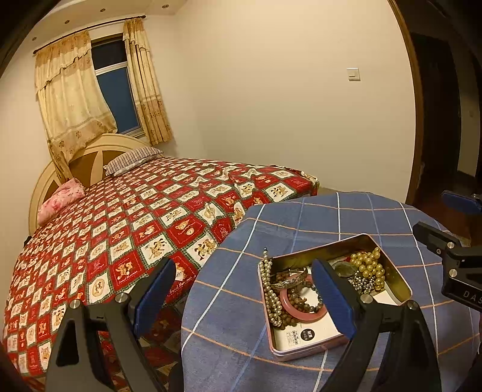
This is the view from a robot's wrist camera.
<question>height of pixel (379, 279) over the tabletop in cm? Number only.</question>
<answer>2.5</answer>
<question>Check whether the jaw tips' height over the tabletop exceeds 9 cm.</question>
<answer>Yes.</answer>
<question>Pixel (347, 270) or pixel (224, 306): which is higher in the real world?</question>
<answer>pixel (347, 270)</answer>
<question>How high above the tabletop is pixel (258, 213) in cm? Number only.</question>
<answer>1.8</answer>
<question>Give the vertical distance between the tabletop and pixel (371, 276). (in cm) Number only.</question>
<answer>2.3</answer>
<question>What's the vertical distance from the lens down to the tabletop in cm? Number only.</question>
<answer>26.0</answer>
